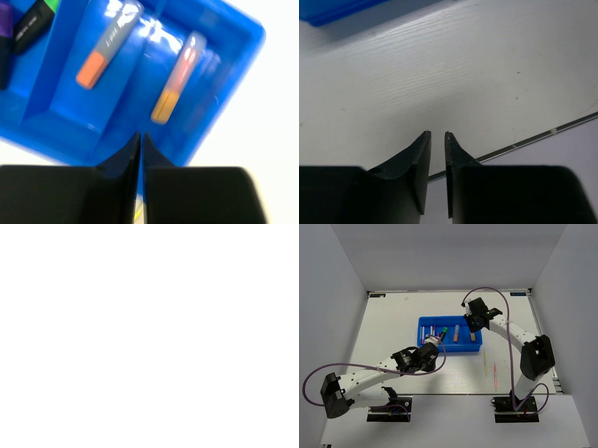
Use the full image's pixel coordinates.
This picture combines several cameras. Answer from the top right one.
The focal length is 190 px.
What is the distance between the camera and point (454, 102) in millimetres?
256

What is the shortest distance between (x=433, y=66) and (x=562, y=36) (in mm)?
176

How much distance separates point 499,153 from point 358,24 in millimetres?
251

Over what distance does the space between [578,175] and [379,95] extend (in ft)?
1.114

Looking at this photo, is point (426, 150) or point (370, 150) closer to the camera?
point (426, 150)

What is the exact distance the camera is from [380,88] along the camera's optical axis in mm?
235

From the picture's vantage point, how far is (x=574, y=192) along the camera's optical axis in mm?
32

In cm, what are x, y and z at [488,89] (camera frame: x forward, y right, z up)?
(25.9, 5.4, 3.1)

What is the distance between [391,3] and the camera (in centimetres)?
21.2

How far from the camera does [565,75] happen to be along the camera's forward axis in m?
0.272

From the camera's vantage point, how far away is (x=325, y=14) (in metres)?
0.183

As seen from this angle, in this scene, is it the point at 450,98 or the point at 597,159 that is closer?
the point at 450,98

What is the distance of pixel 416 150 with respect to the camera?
0.335ft

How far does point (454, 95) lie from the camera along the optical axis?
25.3cm

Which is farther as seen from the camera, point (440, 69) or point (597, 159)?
point (597, 159)

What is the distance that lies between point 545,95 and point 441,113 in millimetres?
151

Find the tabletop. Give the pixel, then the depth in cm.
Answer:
(487, 68), 25.1 cm

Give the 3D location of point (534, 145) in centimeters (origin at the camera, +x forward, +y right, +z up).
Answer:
(29.2, 13.1, -5.0)
